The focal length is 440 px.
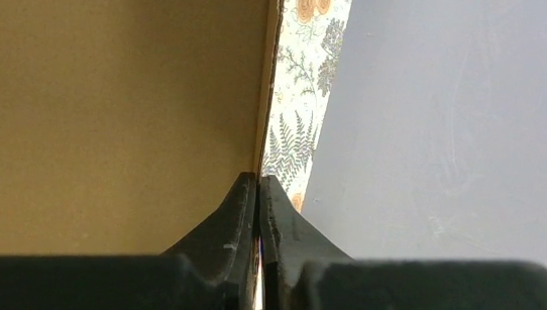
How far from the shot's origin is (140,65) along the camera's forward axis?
0.153 metres

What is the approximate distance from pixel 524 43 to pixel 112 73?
1.568 ft

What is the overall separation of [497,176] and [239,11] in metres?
0.458

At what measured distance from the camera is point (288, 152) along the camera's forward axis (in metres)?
0.475

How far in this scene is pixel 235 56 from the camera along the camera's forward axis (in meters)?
0.146

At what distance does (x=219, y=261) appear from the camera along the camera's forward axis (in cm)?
7.8

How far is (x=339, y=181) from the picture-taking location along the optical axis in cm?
59.6

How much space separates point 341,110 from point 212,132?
43.1 cm

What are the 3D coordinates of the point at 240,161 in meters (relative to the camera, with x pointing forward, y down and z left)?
(0.159, 0.002, 0.012)

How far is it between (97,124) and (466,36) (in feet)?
1.542

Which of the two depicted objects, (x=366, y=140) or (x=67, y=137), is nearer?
(x=67, y=137)

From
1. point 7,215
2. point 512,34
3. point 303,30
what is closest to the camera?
point 7,215

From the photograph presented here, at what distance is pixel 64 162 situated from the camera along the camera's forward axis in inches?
6.77

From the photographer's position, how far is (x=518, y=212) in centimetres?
49.9

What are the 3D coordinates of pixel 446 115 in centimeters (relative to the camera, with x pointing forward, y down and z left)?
(52.6, -4.8, -20.7)

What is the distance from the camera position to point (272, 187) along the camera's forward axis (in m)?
0.130

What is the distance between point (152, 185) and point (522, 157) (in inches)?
18.03

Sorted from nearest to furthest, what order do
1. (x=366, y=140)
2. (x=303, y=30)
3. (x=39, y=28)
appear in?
(x=39, y=28) < (x=303, y=30) < (x=366, y=140)

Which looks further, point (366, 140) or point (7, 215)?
point (366, 140)

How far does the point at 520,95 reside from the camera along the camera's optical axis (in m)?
0.488

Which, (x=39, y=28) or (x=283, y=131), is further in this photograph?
(x=283, y=131)

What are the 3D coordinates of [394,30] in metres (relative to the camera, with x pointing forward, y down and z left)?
(0.546, -0.157, -0.152)

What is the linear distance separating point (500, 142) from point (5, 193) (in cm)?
49.1
